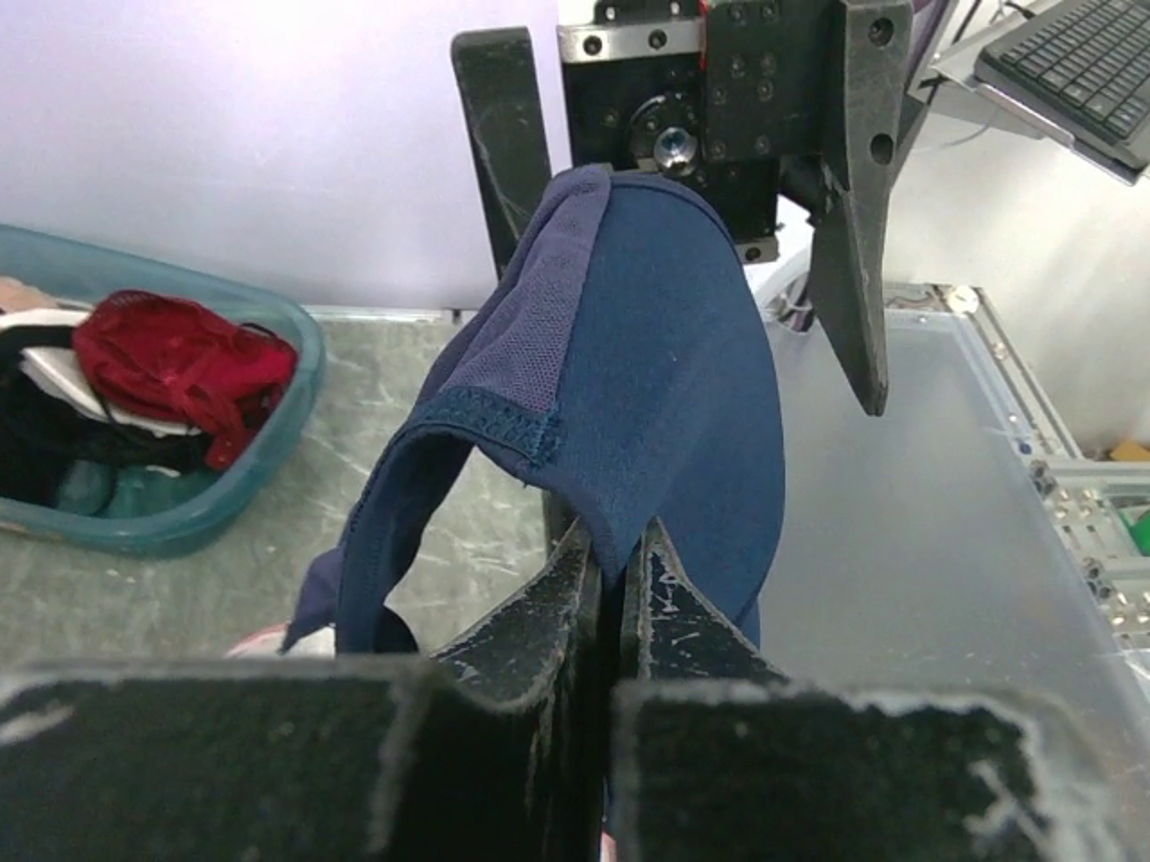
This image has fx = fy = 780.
width of the bag @ (180,367) = 5.7 in
the teal basket @ (74,270) → the bag @ (180,367) length = 7.7 in
the teal basket depth (from camera) = 25.6 in
